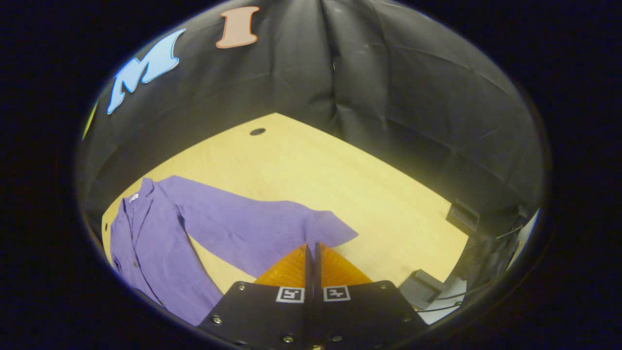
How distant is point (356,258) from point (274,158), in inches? approx. 10.8 inches
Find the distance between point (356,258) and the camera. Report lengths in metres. approx. 0.173 metres
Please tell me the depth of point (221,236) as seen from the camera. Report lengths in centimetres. approx. 19.2 centimetres
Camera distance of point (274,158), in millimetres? approx. 337 millimetres
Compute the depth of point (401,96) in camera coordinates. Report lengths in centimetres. approx. 36.4 centimetres
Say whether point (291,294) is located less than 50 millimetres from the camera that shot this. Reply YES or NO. NO
